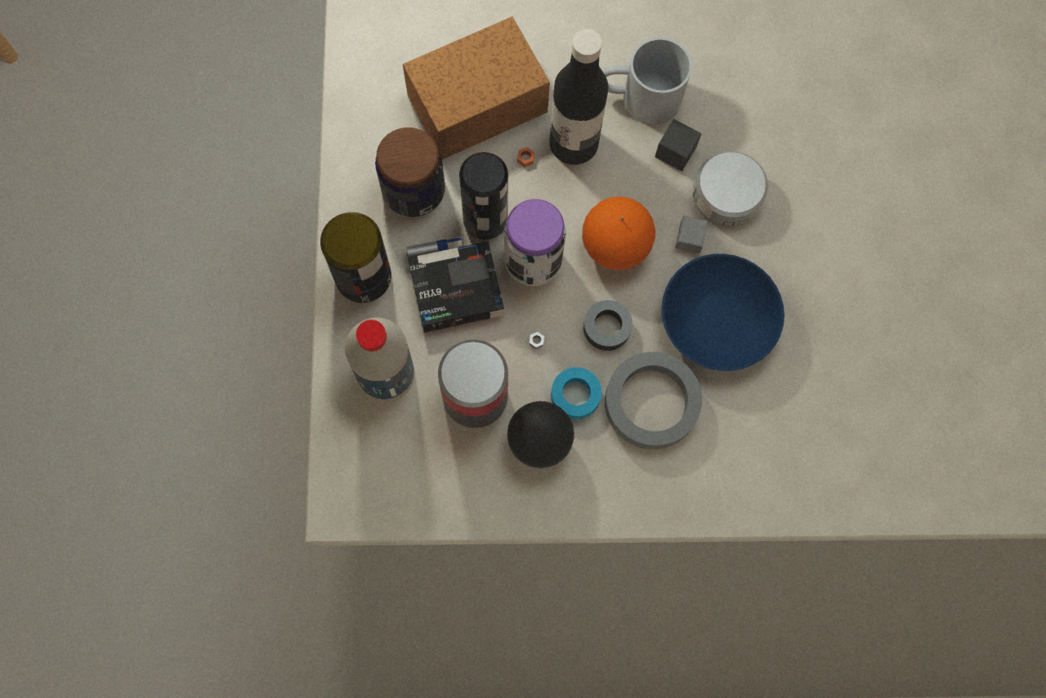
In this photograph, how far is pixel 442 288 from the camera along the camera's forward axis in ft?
4.361

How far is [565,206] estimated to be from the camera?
1.388 m

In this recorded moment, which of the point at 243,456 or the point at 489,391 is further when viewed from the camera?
the point at 243,456

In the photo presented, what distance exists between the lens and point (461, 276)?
133.4cm

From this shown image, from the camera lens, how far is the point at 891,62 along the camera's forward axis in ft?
4.753

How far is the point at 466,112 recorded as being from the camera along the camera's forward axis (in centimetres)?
133.7

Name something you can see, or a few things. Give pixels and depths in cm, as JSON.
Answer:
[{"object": "box", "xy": [456, 287], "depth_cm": 133.0}, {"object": "bottle", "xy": [380, 359], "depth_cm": 119.4}]

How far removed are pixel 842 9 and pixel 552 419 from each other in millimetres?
666

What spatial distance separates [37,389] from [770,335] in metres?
1.324

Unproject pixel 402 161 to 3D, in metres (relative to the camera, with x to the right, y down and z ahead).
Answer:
(-0.135, -0.210, 1.298)

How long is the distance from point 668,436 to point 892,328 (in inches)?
11.89

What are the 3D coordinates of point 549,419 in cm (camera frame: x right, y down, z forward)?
(2.8, 7.6, 124.3)

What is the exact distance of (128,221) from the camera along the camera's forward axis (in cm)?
210.5

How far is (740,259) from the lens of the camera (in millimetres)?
1337

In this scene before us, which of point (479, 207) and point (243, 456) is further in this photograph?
point (243, 456)

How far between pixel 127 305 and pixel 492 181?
1056 millimetres

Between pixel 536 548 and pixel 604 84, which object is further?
pixel 536 548

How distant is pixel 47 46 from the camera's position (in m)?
2.199
